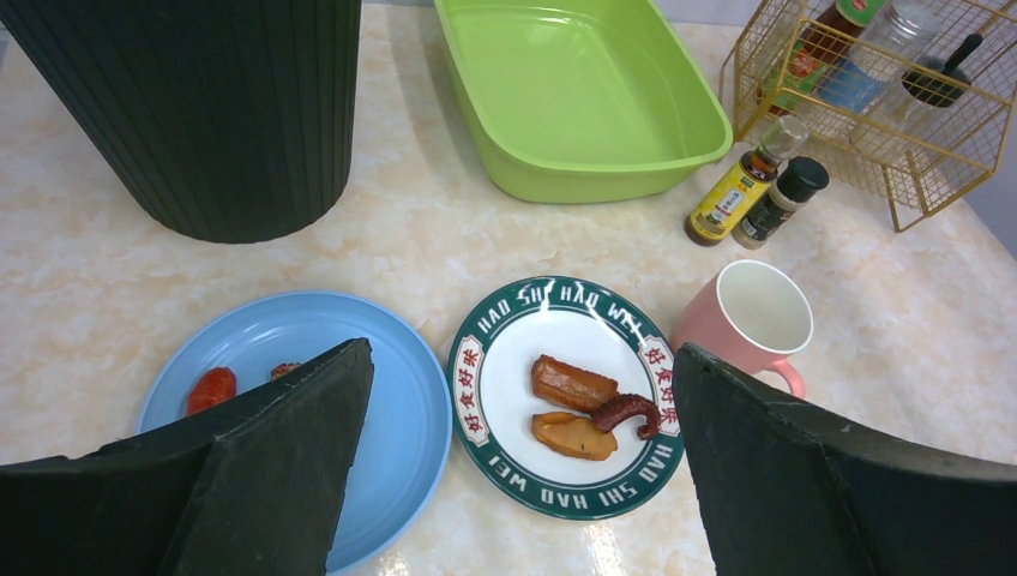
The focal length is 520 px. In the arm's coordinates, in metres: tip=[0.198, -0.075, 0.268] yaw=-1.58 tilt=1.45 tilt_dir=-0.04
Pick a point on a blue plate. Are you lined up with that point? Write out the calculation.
Blue plate: pixel (287, 327)
Going straight down, the gripper lands at: (436, 512)
Gap right in the image: about -0.124 m
Gap up in the image: about 0.123 m
Image right, in the arm's axes = (cos(yaw), sin(yaw)) = (cos(-1.58), sin(-1.58)) = (-0.009, -1.000)
Image up, in the arm's axes = (-sin(yaw), cos(yaw)) = (1.000, -0.009)
Move = gap right * image right + gap up * image up = -0.124 * (-0.009, -1.000) + 0.123 * (1.000, -0.009) = (0.124, 0.123) m
Goal = tip + move = (0.198, -0.075) + (0.124, 0.123) = (0.322, 0.048) m
Length of the move = sqrt(0.124^2 + 0.123^2) = 0.175 m
Lined up (within 0.02 m)? 0.175 >= 0.02, so no
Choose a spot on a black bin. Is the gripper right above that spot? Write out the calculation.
Black bin: pixel (206, 87)
Going straight down, the gripper lands at: (436, 512)
Gap right in the image: about -0.162 m
Gap up in the image: about 0.188 m
Image right, in the arm's axes = (cos(yaw), sin(yaw)) = (cos(-1.58), sin(-1.58)) = (-0.009, -1.000)
Image up, in the arm's axes = (-sin(yaw), cos(yaw)) = (1.000, -0.009)
Move = gap right * image right + gap up * image up = -0.162 * (-0.009, -1.000) + 0.188 * (1.000, -0.009) = (0.189, 0.160) m
Goal = tip + move = (0.198, -0.075) + (0.189, 0.160) = (0.387, 0.085) m
Length of the move = sqrt(0.189^2 + 0.160^2) = 0.248 m
Lined up (within 0.02 m)? 0.248 >= 0.02, so no
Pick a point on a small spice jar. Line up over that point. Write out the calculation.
Small spice jar: pixel (802, 179)
Going straight down, the gripper lands at: (436, 512)
Gap right in the image: about 0.310 m
Gap up in the image: about 0.287 m
Image right, in the arm's axes = (cos(yaw), sin(yaw)) = (cos(-1.58), sin(-1.58)) = (-0.009, -1.000)
Image up, in the arm's axes = (-sin(yaw), cos(yaw)) = (1.000, -0.009)
Move = gap right * image right + gap up * image up = 0.310 * (-0.009, -1.000) + 0.287 * (1.000, -0.009) = (0.284, -0.313) m
Goal = tip + move = (0.198, -0.075) + (0.284, -0.313) = (0.482, -0.388) m
Length of the move = sqrt(0.284^2 + (-0.313)^2) = 0.423 m
Already lined up (within 0.02 m)? 0.423 >= 0.02, so no
